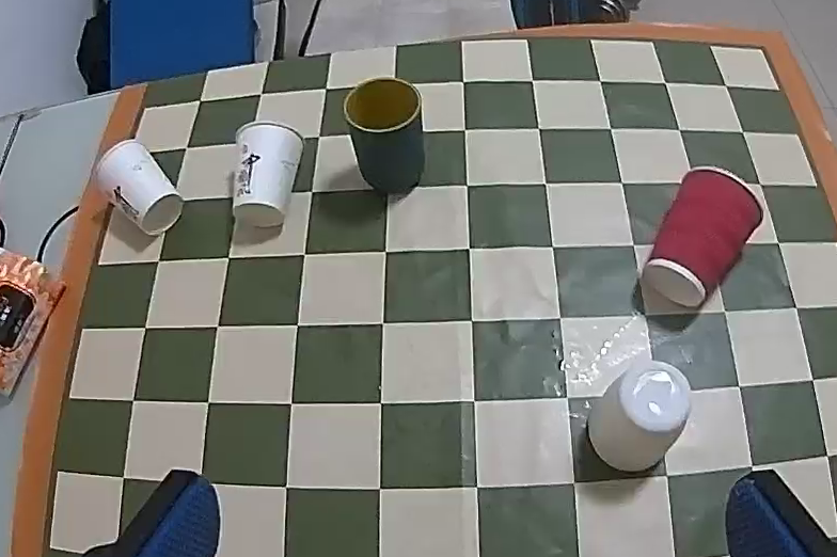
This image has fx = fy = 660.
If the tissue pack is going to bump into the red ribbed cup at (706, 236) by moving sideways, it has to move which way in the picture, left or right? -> right
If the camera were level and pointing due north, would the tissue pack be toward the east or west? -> west
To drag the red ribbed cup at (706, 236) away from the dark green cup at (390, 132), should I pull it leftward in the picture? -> no
